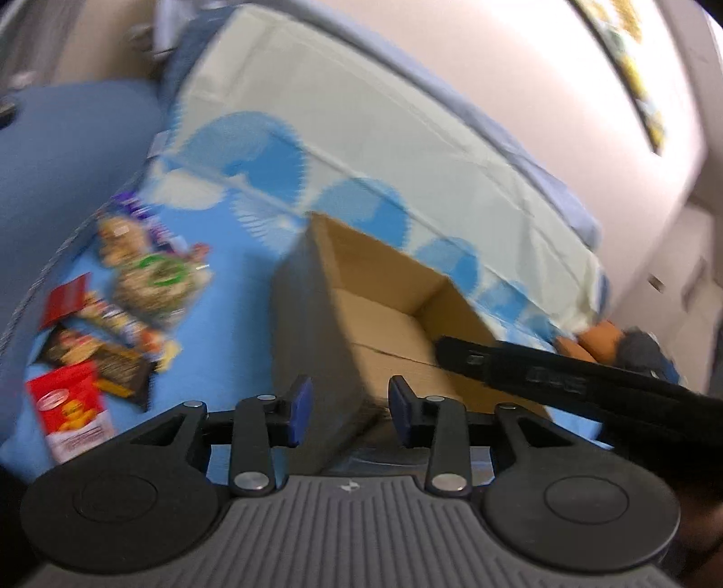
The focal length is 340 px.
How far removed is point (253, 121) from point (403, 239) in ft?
1.510

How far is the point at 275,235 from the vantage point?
0.651 meters

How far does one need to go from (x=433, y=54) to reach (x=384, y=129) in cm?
33.2

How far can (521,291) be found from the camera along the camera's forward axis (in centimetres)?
107.1

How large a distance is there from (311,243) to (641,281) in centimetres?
301.1

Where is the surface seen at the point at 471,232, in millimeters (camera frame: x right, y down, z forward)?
(334, -197, 897)

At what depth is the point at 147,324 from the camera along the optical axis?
0.952 feet

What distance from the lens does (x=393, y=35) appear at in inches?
26.65

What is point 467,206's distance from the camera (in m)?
0.857

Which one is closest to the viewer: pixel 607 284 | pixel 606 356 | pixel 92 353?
pixel 92 353

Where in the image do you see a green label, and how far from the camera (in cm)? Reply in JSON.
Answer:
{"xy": [154, 281], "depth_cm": 29.4}

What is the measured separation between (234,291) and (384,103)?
54.2 cm

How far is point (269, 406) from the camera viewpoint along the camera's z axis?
0.099m

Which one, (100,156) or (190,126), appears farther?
(190,126)

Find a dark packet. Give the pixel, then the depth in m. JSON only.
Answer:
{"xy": [104, 362], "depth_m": 0.228}

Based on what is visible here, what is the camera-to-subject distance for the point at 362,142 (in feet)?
2.271

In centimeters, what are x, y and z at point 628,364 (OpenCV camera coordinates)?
(110.1, 25.0, 99.0)

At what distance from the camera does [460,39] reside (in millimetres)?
711

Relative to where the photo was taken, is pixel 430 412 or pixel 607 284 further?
pixel 607 284

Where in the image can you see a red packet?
[68, 407]
